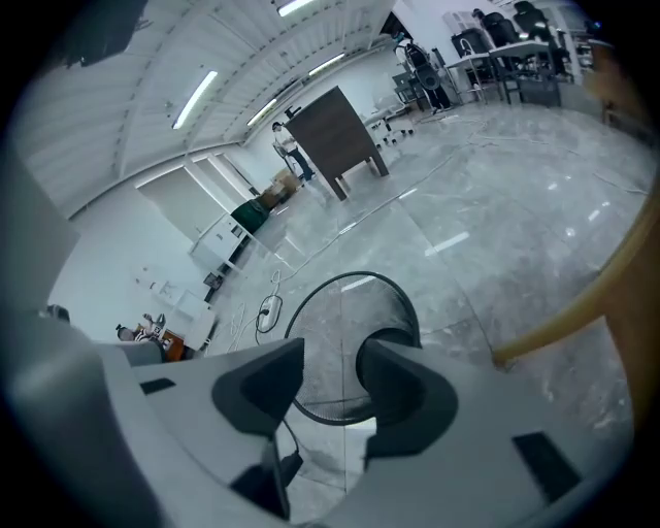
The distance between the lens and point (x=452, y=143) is 90 cm.
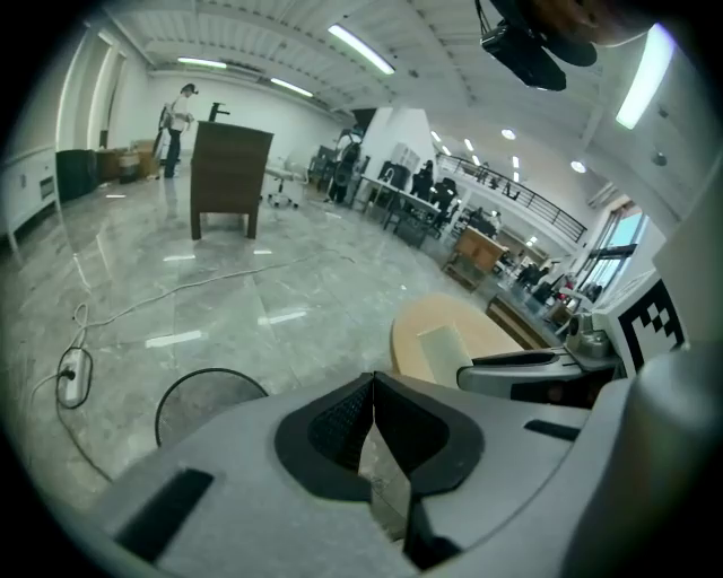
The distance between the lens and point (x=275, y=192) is 215 cm.
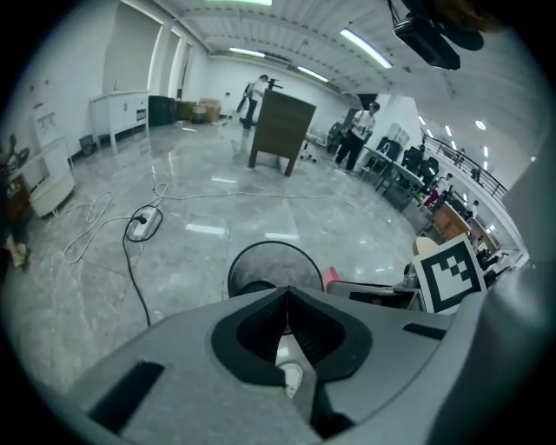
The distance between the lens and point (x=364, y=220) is 128 cm.
